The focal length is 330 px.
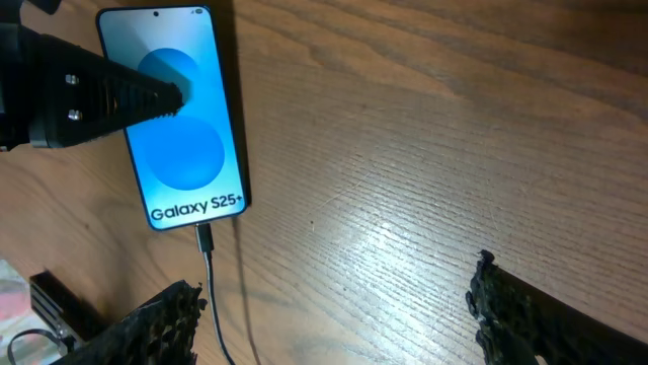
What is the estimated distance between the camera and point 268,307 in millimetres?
277

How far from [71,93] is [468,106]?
0.23m

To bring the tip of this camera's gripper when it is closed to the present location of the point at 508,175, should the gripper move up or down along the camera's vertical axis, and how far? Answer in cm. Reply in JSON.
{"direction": "up", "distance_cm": 3.8}

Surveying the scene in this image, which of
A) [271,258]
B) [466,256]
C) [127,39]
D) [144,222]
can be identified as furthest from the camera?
[144,222]

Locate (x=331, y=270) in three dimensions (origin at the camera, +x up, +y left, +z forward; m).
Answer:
(-0.065, -0.008, 0.239)

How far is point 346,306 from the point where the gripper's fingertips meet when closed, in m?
0.15

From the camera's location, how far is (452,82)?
0.18 meters

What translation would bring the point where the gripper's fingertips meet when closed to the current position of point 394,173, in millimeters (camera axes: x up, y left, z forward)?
(39, -46, 109)

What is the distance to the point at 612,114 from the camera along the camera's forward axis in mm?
149

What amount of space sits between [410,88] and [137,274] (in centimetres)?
35.8

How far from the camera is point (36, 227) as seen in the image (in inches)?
19.48

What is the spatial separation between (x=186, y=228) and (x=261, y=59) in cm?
17.6

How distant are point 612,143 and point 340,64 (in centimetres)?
14.7

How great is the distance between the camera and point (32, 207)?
48.9 centimetres

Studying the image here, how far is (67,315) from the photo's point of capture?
441 mm

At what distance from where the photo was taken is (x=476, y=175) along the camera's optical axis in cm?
18.1

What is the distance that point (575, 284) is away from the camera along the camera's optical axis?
16.6 centimetres

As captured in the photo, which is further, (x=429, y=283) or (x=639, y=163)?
(x=429, y=283)

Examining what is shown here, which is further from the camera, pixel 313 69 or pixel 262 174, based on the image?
pixel 262 174

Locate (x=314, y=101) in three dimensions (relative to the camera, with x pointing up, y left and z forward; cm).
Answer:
(5.4, 0.4, 22.3)

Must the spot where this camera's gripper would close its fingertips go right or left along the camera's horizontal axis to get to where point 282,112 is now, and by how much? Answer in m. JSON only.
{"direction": "left", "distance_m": 0.027}

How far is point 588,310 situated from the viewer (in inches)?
6.51

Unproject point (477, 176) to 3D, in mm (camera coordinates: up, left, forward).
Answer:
(2, -86, 181)

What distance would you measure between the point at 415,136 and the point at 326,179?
0.222 ft

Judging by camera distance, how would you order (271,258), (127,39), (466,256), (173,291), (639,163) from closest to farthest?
(173,291) → (639,163) → (466,256) → (127,39) → (271,258)

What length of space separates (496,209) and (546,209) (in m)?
0.02

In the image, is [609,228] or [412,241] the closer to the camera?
[609,228]
